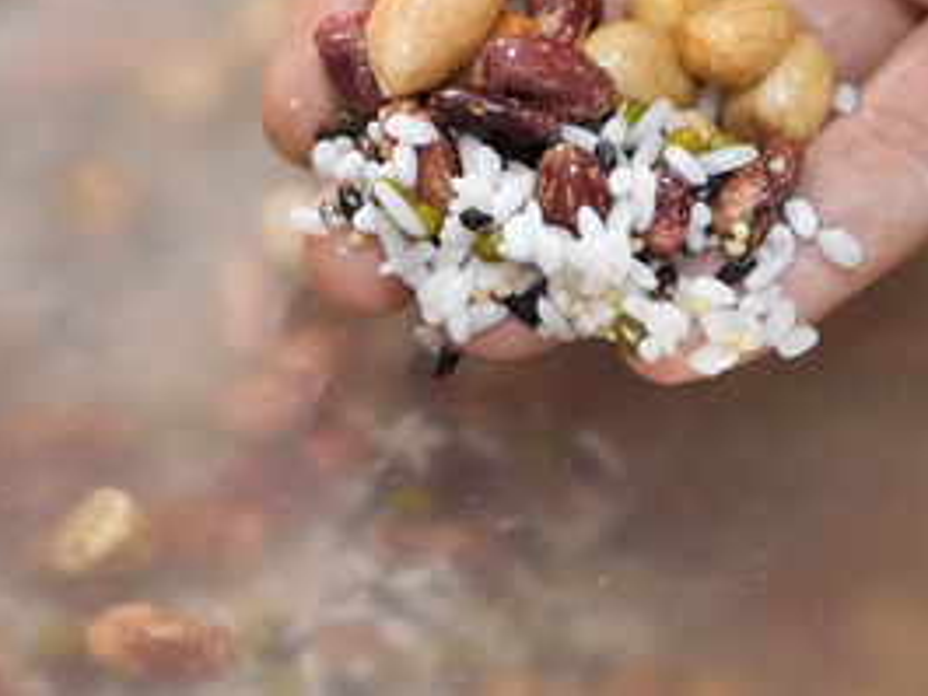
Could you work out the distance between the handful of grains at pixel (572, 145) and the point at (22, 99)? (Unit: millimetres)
90 mm
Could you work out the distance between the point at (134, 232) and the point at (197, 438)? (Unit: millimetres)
31 mm
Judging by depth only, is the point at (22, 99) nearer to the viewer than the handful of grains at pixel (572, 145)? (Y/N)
N
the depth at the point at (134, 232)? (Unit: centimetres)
31.3 cm
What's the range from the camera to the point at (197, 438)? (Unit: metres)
0.295 m
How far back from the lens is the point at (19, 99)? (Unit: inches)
12.9 in
